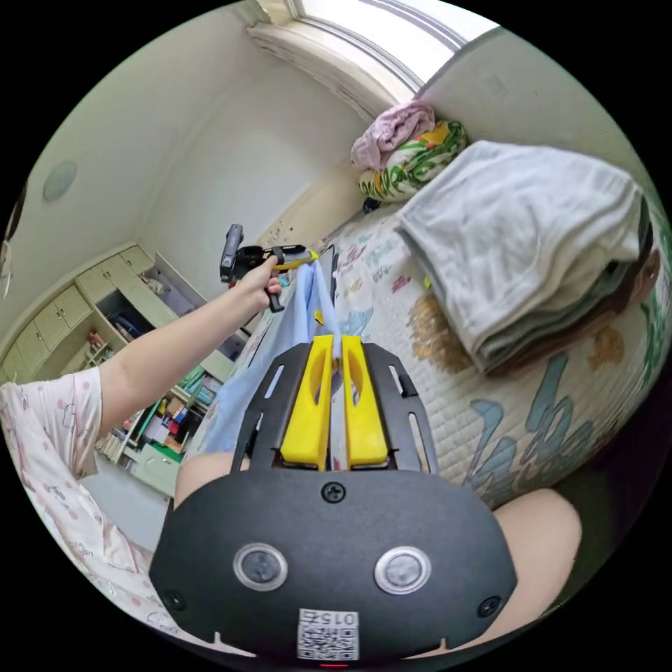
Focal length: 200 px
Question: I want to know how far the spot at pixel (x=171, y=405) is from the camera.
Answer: About 10.5 feet.

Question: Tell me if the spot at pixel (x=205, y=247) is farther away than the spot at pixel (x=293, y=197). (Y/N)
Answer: Y

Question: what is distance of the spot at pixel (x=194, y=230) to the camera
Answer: 11.0 feet.

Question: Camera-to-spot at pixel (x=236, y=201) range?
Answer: Around 10.1 feet.

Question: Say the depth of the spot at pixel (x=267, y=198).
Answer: 10.0 feet.

